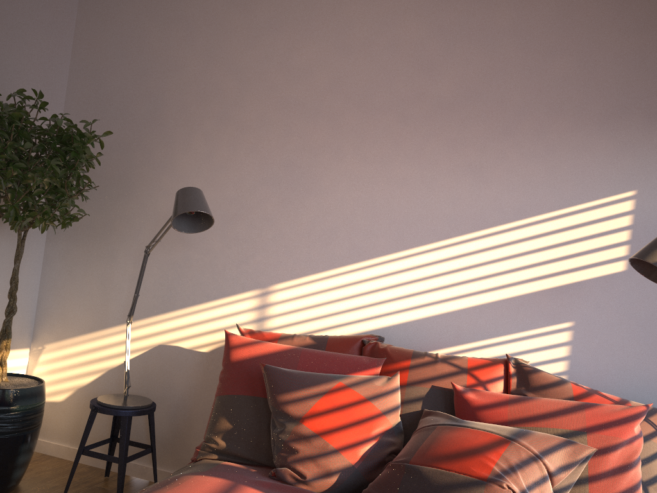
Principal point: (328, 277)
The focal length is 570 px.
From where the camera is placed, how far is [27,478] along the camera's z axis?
3.06m

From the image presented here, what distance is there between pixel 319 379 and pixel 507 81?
5.72 feet

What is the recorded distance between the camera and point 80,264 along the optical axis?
11.4ft

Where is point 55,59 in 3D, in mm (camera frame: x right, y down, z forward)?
(-1658, -1326, 3450)

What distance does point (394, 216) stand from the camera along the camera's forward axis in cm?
295

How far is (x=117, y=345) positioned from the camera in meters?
3.37

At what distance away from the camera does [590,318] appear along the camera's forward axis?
2665 mm

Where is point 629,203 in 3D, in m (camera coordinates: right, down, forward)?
(1.40, -0.34, 2.64)

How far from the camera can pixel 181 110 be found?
333cm

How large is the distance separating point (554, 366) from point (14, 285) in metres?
2.71

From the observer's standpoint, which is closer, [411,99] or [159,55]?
[411,99]

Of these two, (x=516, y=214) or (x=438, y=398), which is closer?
(x=438, y=398)

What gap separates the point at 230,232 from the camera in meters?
3.20

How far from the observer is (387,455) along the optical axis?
2.14 m

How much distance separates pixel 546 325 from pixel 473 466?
3.75 ft

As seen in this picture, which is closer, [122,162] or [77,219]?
[77,219]

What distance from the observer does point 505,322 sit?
277 cm

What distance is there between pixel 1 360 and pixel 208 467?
4.79 ft

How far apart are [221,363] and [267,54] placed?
175 centimetres

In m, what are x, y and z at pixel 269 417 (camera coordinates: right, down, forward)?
(-0.24, 0.57, 2.31)

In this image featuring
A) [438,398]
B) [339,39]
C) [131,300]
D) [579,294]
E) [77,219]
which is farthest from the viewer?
[131,300]

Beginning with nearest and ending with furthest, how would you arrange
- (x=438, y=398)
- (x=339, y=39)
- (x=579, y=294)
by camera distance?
(x=438, y=398)
(x=579, y=294)
(x=339, y=39)

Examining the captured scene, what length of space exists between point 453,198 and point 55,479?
2608 millimetres
